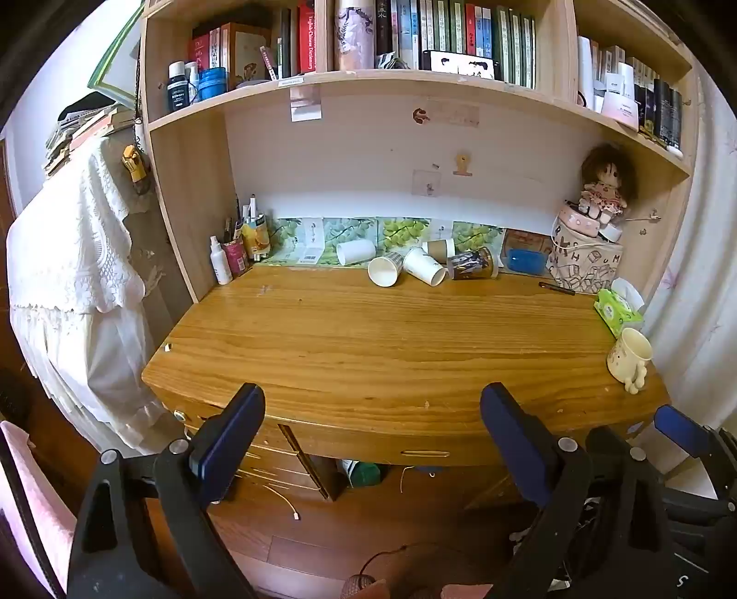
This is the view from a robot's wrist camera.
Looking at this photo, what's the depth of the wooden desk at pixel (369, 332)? 53.9 cm
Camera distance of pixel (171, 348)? 50.2 cm
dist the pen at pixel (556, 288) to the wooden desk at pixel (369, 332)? 51.9 cm
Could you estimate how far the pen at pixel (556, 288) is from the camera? 63.5 cm
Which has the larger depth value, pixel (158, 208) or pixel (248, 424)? pixel (158, 208)
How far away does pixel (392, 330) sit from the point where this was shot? 54.3 cm
